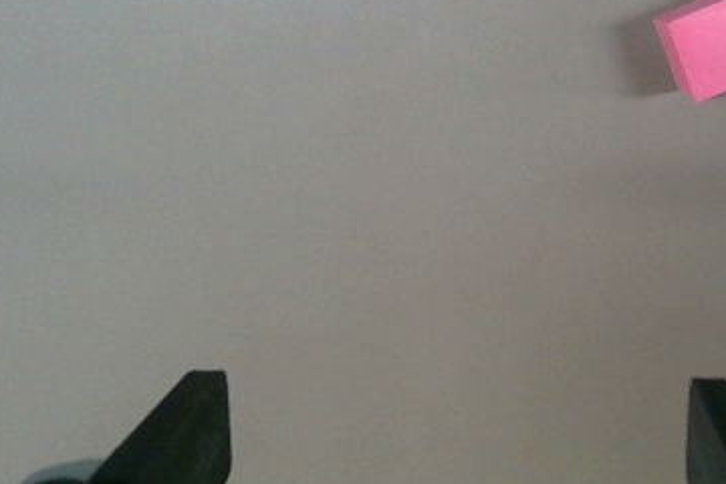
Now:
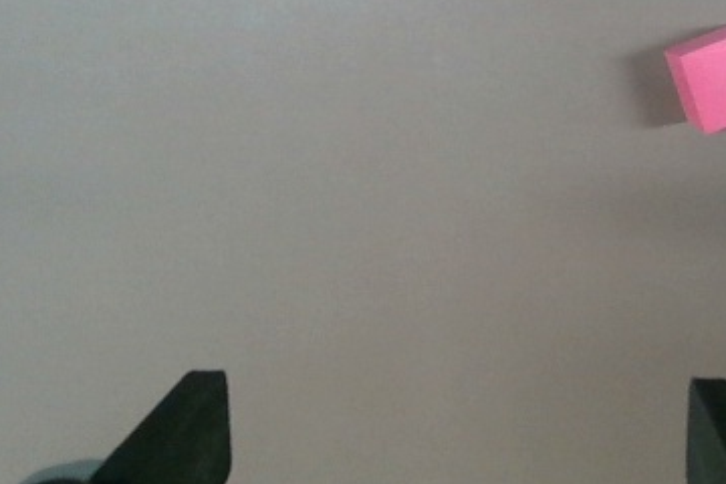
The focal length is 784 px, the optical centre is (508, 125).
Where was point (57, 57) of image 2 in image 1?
[36, 39]
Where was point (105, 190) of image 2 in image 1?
[91, 173]
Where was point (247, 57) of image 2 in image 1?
[228, 34]
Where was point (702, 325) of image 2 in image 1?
[698, 297]
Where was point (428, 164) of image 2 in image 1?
[416, 139]
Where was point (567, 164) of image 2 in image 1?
[557, 136]
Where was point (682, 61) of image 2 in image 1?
[671, 28]
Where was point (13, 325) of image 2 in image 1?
[3, 311]
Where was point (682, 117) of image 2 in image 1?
[672, 86]
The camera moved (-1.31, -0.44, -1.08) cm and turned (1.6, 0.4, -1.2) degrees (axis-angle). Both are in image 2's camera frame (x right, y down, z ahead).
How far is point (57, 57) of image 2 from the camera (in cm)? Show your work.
Same point in image 1: (36, 39)
Lens distortion: small
With the camera's turn undone = (36, 39) rotated by (-1.6, -0.4, 1.2) degrees = (32, 51)
Parallax in x = 32 − 57 = -25 px
Pixels from centre = 32 − 508 = -476 px
Depth = (focal length × move right − pixels from centre × move ahead) / parallax = (784 × (-1.31) − (-476) × (-1.08)) / (-25) = (-1027.04 − 514.08) / (-25) = -1541.12 / (-25) = 61.6 cm
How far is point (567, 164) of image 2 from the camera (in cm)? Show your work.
Same point in image 1: (557, 136)
Lens distortion: small
With the camera's turn undone = (557, 136) rotated by (-1.6, -0.4, 1.2) degrees = (551, 159)
Parallax in x = 551 − 567 = -16 px
Pixels from centre = 551 − 508 = 43 px
Depth = (focal length × move right − pixels from centre × move ahead) / parallax = (784 × (-1.31) − 43 × (-1.08)) / (-16) = (-1027.04 − (-46.44)) / (-16) = -980.6 / (-16) = 61.3 cm
